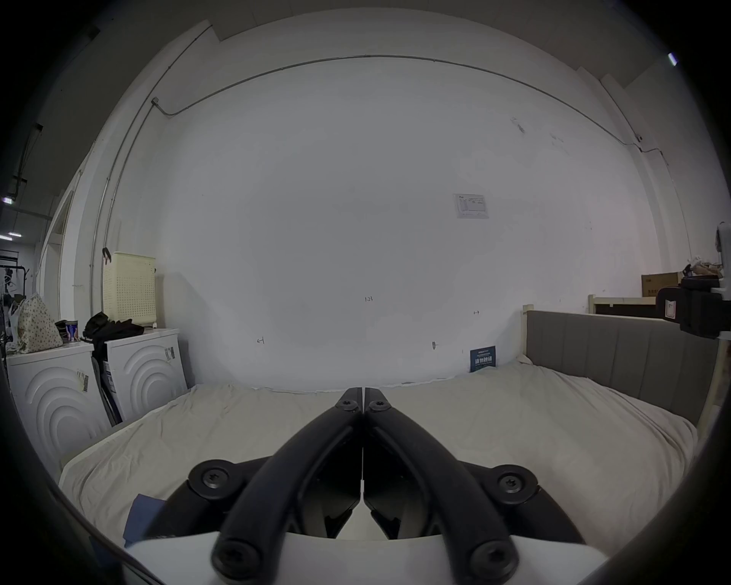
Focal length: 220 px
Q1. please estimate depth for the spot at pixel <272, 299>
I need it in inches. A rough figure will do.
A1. 45 inches

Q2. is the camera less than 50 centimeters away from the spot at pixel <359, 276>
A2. no

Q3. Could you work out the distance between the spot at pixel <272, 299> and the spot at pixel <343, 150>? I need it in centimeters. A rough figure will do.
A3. 100 centimeters

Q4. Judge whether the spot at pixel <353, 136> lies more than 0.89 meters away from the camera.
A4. yes

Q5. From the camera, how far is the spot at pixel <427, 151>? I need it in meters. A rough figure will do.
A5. 1.17 meters

